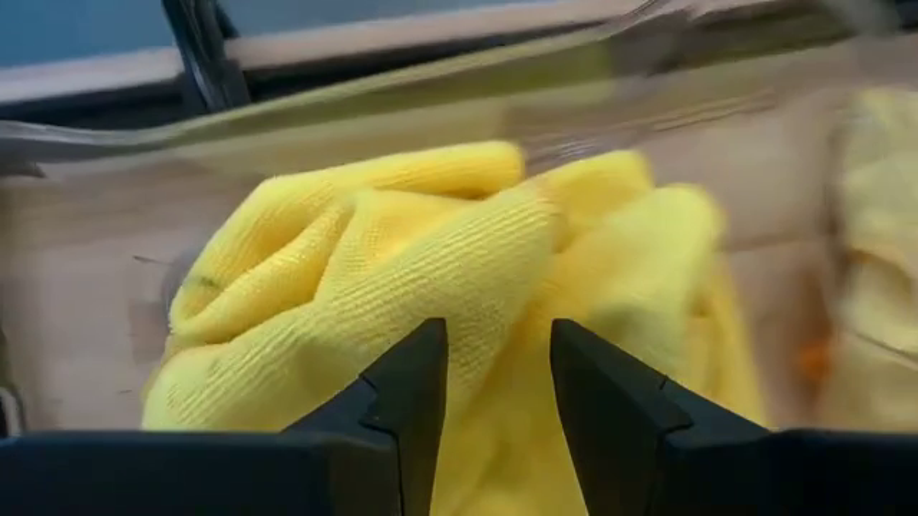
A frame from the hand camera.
How should I move, left or right, to get my gripper in line with the yellow microfiber towel near (x=377, y=244)?
Answer:
left
displacement to the cloth near (x=871, y=381), fingertip origin, gripper axes
Report lengths in cm.
Answer:
right 15.3, down 5.2 and forward 6.0
What is the vertical displacement of the yellow microfiber towel near (x=377, y=244) from the gripper axis in the gripper's frame? Report lengths in cm.
Answer:
up 1.6
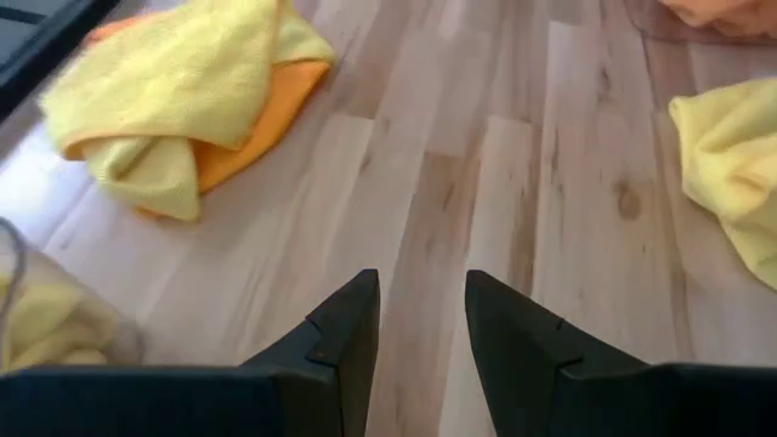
How should I move, left or right, to get my gripper in line with the orange cloth near (x=220, y=162)?
Answer:
left
displacement to the yellow towel near (x=726, y=117), fingertip origin, gripper axes
Report lengths in cm.
Answer:
right 22.7, up 3.1 and forward 18.9
What is the vertical displacement of the orange cloth near (x=220, y=162) from the gripper axis in the gripper's frame? Report lengths in cm.
Answer:
up 0.1
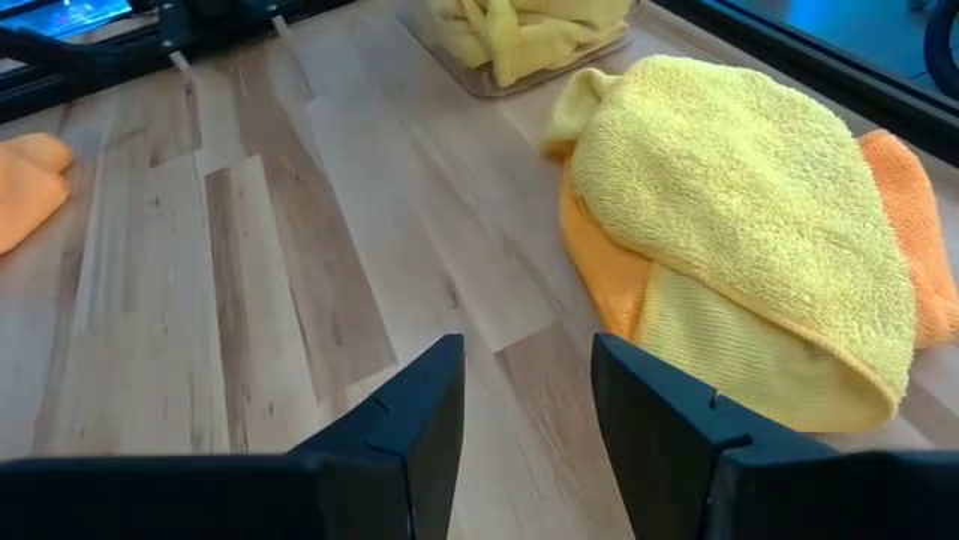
How should I move, left or right, to get my gripper in line with the yellow towel near (x=721, y=179)?
Answer:
right
displacement to the orange microfiber towel near (x=904, y=185), fingertip origin, gripper axes
Report lengths in cm.
Answer:
right 19.3, up 1.3 and forward 14.1
What is the vertical displacement of the yellow towel near (x=721, y=179) from the gripper axis in the gripper's frame? Report lengths in cm.
Answer:
up 1.8
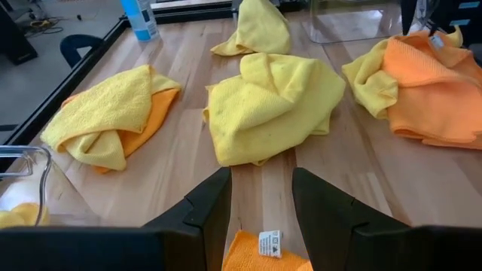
How should I move, left or right, to get my gripper in line with the orange cloth near (x=435, y=112)?
Answer:
right
